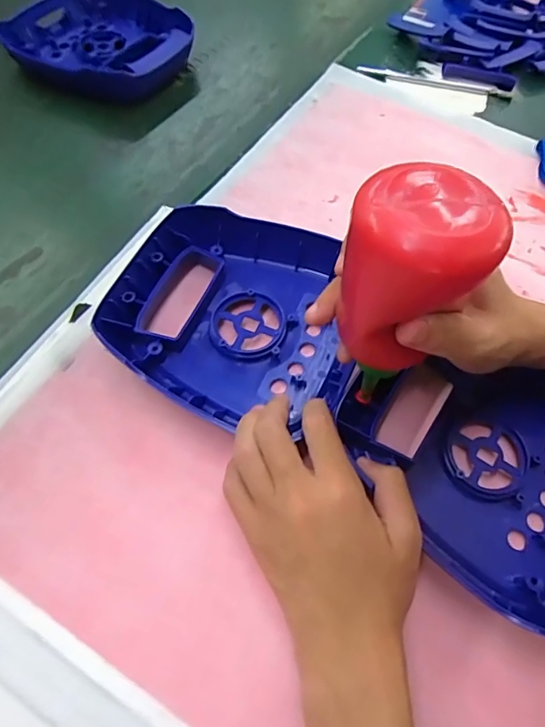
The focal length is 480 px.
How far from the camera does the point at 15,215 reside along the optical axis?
446mm

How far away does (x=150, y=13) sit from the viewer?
57.3 cm

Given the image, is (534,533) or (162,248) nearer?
(534,533)

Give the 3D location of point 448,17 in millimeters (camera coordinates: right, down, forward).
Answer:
(225, -443, 570)

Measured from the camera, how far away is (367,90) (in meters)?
0.521

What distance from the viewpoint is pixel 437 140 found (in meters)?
0.470

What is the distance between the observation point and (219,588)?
0.966ft

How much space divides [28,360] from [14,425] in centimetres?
5.1

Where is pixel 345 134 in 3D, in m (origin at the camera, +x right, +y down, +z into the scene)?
(0.076, -0.237, 0.476)

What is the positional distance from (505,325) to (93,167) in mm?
413

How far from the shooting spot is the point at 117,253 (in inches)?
16.32

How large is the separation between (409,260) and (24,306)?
1.082 feet

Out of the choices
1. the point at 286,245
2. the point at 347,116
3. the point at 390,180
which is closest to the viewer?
the point at 390,180

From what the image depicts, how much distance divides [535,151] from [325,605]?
48.2 cm

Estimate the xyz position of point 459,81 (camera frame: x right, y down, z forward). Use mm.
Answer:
(219, -332, 530)

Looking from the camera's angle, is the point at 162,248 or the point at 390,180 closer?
the point at 390,180

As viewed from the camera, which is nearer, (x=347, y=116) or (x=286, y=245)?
(x=286, y=245)

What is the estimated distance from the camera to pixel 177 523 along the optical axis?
1.020 ft

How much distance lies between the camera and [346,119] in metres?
0.487

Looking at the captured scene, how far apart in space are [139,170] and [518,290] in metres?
0.368

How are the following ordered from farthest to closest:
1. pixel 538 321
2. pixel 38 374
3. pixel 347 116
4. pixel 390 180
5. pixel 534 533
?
pixel 347 116
pixel 38 374
pixel 534 533
pixel 538 321
pixel 390 180

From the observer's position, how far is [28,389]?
34.8 cm

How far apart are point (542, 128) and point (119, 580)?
22.77 inches
